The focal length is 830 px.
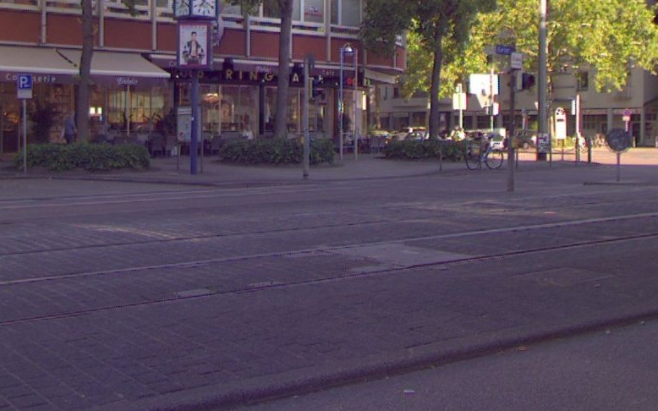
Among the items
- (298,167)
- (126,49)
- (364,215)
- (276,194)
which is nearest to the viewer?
(364,215)

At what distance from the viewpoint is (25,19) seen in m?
27.8

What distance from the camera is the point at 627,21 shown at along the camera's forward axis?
6711 cm

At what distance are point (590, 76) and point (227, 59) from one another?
41904mm

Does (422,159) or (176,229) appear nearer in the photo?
(176,229)

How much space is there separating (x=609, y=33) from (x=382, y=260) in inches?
2521

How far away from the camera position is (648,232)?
36.3 ft

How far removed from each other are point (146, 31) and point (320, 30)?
8.89m

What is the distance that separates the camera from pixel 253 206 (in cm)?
1351

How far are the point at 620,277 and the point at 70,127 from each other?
23.8m

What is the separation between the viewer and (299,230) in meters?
10.5

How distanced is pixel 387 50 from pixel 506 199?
20356mm

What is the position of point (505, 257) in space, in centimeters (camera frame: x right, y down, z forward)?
(178, 50, 891)

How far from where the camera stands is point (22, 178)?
2129 cm

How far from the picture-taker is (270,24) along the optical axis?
3505cm

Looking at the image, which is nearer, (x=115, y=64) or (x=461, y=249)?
(x=461, y=249)

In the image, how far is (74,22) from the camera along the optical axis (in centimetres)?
2894

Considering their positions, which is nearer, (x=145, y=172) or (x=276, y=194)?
(x=276, y=194)

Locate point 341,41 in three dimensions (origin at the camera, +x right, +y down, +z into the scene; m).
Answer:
(0.50, -7.19, 37.92)

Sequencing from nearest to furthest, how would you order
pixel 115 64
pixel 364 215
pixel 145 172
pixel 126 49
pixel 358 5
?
pixel 364 215 → pixel 145 172 → pixel 115 64 → pixel 126 49 → pixel 358 5

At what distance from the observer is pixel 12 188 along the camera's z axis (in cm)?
1908

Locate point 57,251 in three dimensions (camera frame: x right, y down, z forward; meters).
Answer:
(-2.86, 0.47, 8.56)

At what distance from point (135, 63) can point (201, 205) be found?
55.2 feet
